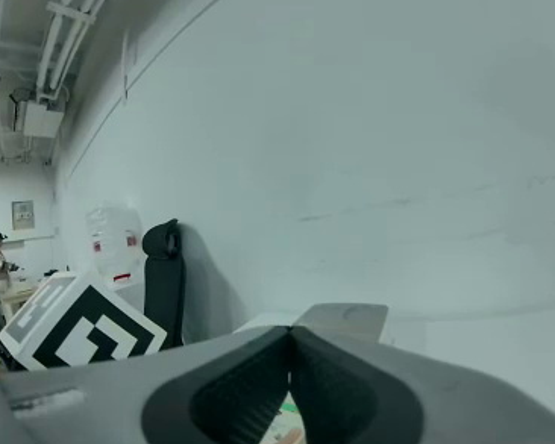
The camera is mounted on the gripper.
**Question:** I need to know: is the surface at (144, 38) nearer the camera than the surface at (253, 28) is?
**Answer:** No.

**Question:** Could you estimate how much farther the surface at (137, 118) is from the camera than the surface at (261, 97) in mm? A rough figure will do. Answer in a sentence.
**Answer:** I'd say 520 mm.

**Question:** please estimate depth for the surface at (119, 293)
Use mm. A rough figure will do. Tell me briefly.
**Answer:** Looks like 1114 mm.

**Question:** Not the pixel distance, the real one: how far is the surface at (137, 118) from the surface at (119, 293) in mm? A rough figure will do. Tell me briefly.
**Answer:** Straight line: 1037 mm.

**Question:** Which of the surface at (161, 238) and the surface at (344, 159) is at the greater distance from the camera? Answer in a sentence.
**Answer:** The surface at (161, 238) is more distant.

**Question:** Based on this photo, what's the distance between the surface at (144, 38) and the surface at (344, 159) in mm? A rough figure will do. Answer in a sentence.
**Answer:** It's about 1747 mm.

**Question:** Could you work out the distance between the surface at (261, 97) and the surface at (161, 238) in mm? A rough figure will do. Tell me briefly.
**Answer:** Approximately 677 mm.

